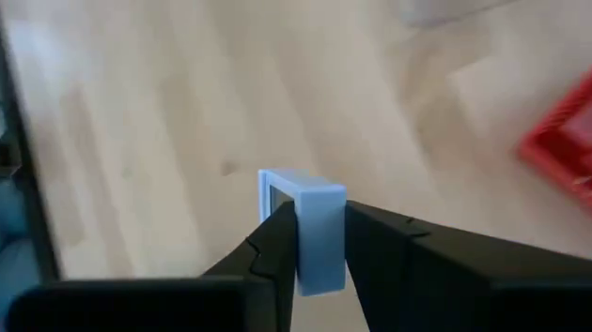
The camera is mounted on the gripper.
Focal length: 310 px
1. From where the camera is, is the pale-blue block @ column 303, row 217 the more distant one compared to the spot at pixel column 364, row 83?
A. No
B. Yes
A. No
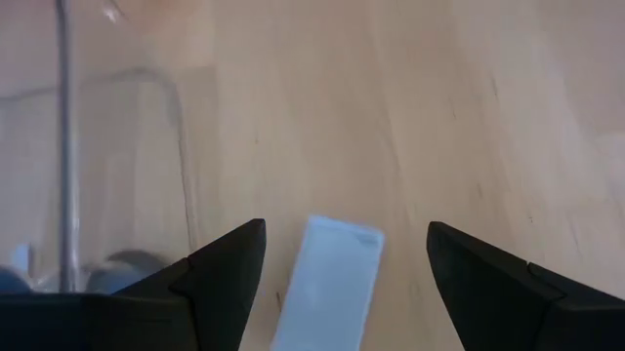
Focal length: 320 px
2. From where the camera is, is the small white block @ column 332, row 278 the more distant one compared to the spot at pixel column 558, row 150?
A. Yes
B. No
B. No
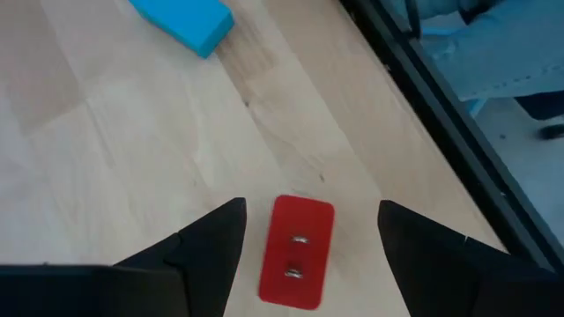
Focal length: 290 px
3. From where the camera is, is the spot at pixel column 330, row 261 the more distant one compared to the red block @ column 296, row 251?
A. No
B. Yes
B. Yes
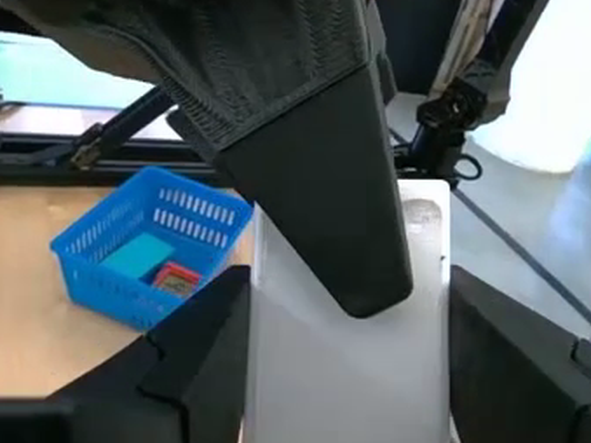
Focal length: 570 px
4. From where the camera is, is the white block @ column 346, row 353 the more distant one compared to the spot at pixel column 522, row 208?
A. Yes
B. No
B. No
